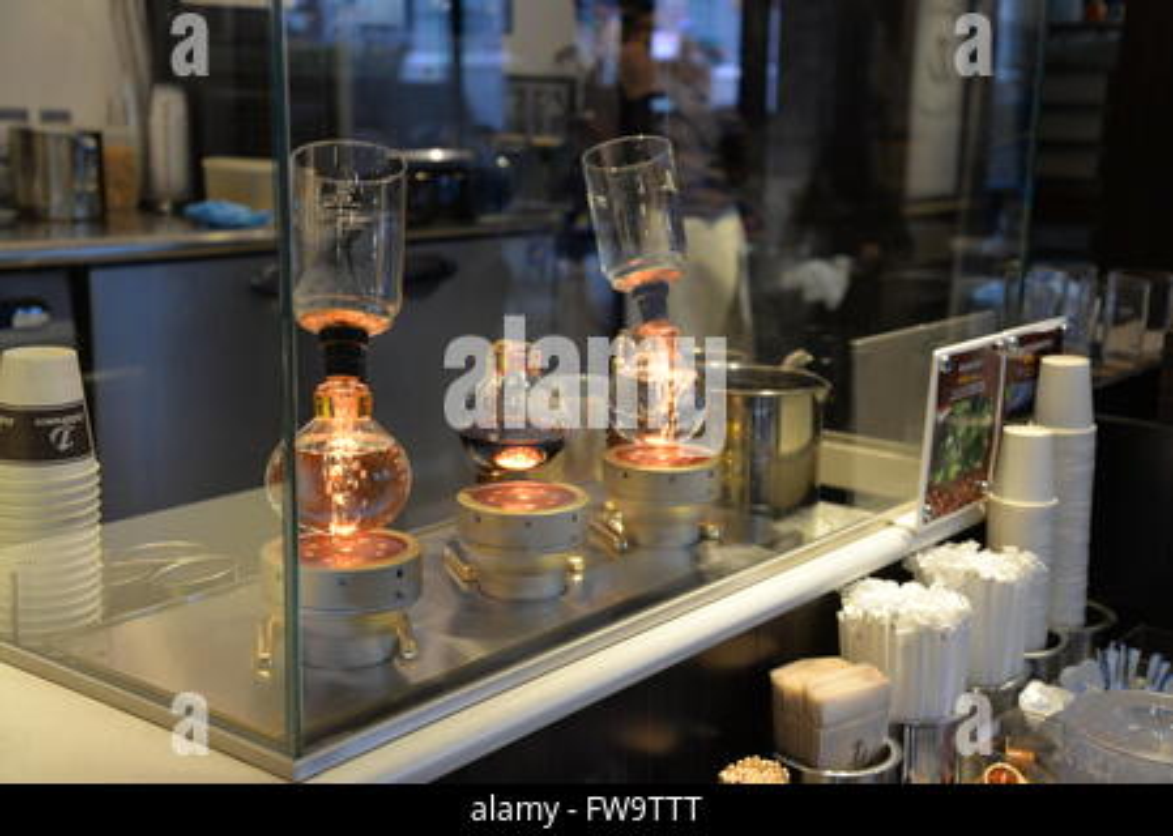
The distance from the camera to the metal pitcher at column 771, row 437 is 93.7 inches.
